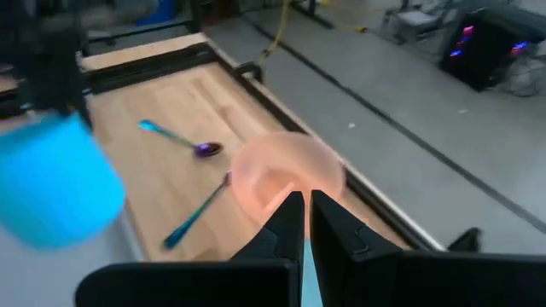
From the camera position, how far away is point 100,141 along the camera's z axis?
52.7 centimetres

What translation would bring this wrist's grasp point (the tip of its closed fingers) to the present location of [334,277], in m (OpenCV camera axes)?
(0.004, 0.012, -0.040)

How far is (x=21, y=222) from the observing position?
19.7 cm

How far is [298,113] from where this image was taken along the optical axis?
2.045m

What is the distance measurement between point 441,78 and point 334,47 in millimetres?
1036

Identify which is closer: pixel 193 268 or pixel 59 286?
pixel 193 268

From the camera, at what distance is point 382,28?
314.1cm

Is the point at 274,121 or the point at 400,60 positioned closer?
the point at 274,121

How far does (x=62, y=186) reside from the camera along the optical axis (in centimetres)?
20.1

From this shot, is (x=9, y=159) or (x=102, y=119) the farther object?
(x=102, y=119)

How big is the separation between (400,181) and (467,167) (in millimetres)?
496

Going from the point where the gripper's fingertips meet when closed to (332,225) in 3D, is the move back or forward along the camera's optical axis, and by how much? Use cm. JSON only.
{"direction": "back", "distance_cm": 3.7}

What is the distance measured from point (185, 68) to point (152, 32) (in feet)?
7.361

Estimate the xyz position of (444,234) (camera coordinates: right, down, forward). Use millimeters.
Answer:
(854, 406, 1416)

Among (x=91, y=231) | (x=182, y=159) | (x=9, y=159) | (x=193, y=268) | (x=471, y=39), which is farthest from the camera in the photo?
(x=471, y=39)

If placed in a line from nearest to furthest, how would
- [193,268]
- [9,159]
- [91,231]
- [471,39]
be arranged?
[193,268]
[9,159]
[91,231]
[471,39]

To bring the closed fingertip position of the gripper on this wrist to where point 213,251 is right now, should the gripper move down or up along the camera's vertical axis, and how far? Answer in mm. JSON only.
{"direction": "down", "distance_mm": 119}

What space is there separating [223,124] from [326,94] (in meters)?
1.776

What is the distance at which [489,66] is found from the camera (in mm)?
2238

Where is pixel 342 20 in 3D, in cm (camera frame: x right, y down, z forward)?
(75.7, -157.1, 323.5)

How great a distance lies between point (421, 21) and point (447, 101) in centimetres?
127.5

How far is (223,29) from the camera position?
2.964m

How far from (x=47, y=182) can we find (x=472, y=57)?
2.947 m

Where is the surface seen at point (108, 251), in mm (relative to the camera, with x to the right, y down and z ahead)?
(-234, 134, 381)

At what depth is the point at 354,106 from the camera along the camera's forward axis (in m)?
2.138

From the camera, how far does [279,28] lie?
304.5 centimetres

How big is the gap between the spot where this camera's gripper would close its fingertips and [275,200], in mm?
355
